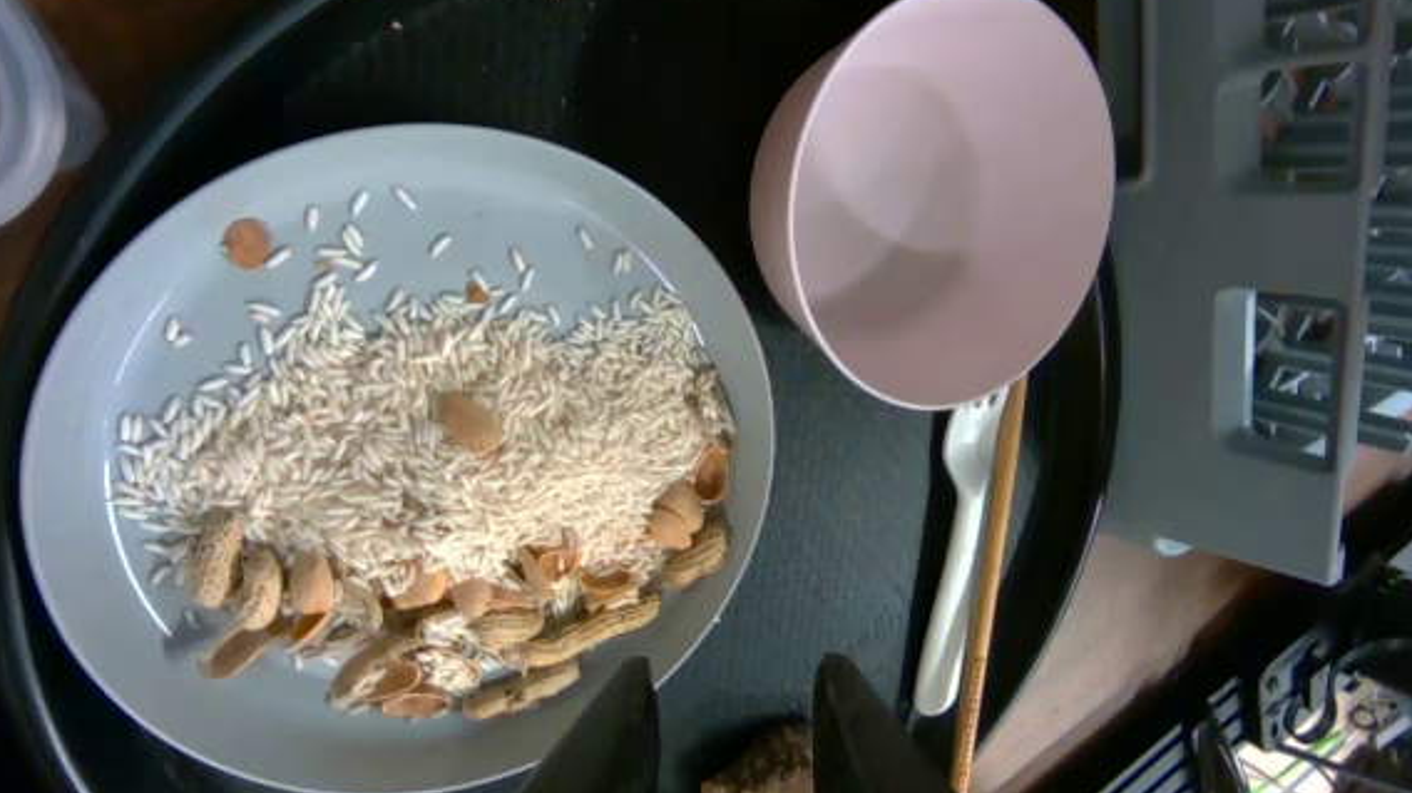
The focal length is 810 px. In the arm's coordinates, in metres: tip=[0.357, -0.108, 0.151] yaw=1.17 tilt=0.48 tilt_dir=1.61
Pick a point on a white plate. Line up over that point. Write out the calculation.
White plate: pixel (95, 461)
Going straight down, the gripper lands at: (515, 412)
Error right in the picture ≈ -0.096 m
Error up in the picture ≈ -0.002 m
Picture right, in the arm's axes = (cos(yaw), sin(yaw)) = (cos(1.17), sin(1.17)) = (0.390, 0.921)
Picture up, in the arm's axes = (-sin(yaw), cos(yaw)) = (-0.921, 0.390)
Move = error right × picture right + error up × picture up = -0.096 × (0.390, 0.921) + (-0.002) × (-0.921, 0.390) = (-0.036, -0.089) m
Goal = tip + move = (0.357, -0.108) + (-0.036, -0.089) = (0.321, -0.197) m
Distance to move = √((-0.036)² + (-0.089)²) = 0.096 m
Lined up before moving (within 0.02 m)? 0.096 ≥ 0.02, so no
